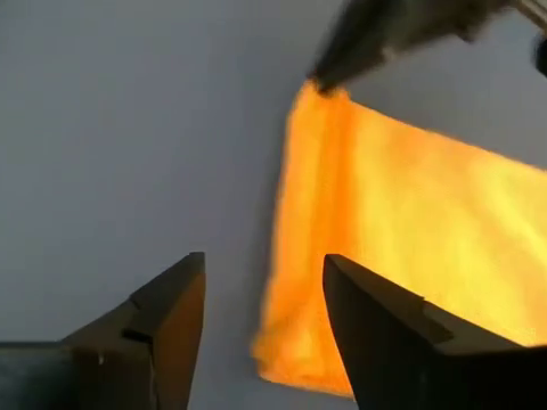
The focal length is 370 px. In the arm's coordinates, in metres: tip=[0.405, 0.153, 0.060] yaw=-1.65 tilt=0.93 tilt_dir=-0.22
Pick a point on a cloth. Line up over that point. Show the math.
Cloth: pixel (459, 221)
Where the gripper would land: (229, 317)
Gap right in the picture ≈ 0.130 m
Gap up in the picture ≈ 0.059 m
Picture right, in the arm's axes = (cos(yaw), sin(yaw)) = (cos(-1.65), sin(-1.65)) = (-0.079, -0.997)
Picture up, in the arm's axes = (-sin(yaw), cos(yaw)) = (0.997, -0.079)
Move = gap right × picture right + gap up × picture up = 0.130 × (-0.079, -0.997) + 0.059 × (0.997, -0.079) = (0.049, -0.134) m
Target = tip + move = (0.405, 0.153) + (0.049, -0.134) = (0.454, 0.019) m
Distance to move = √(0.049² + (-0.134)²) = 0.143 m
Lined up to begin with (within 0.02 m)? 0.143 ≥ 0.02, so no
